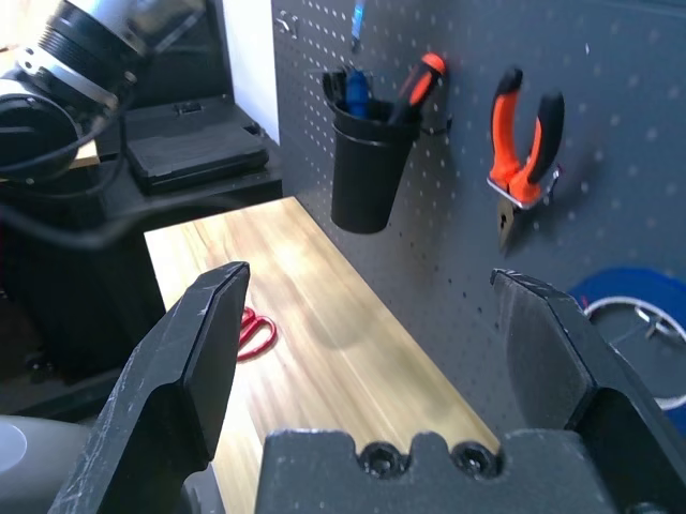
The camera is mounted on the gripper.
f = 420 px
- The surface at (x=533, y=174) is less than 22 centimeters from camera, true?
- no
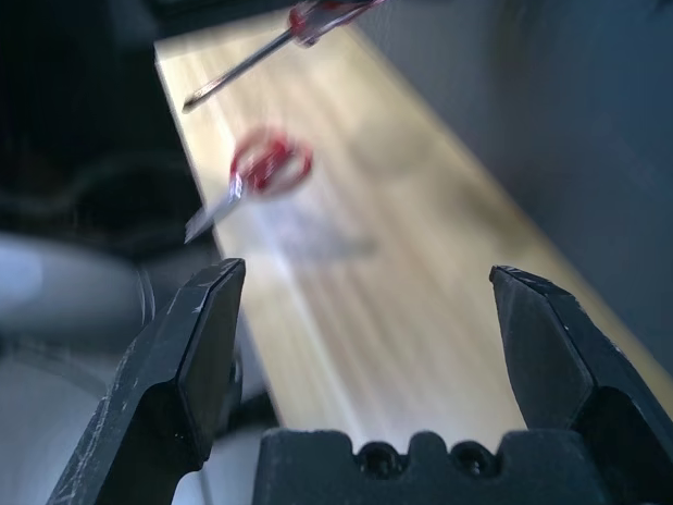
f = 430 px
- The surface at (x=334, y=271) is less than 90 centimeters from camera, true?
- yes
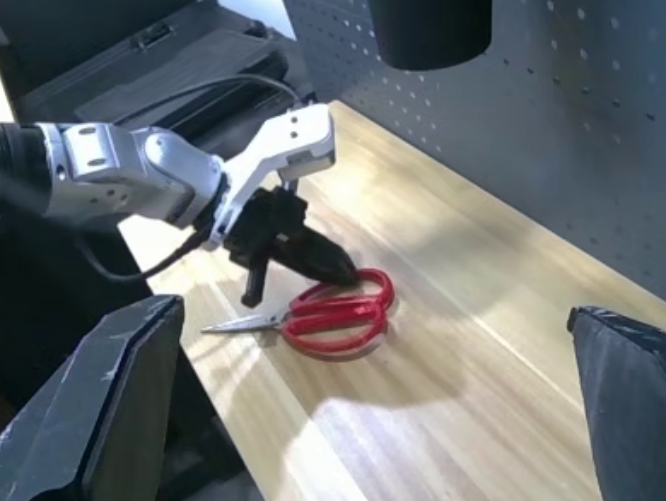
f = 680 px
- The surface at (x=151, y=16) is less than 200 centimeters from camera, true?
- yes
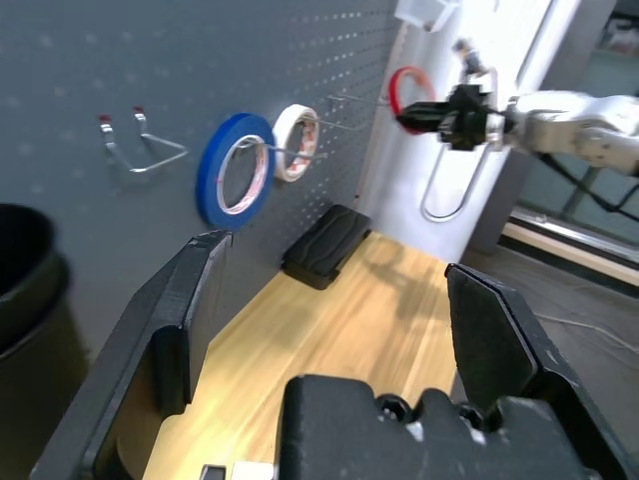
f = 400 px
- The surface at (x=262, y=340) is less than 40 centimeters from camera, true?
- no
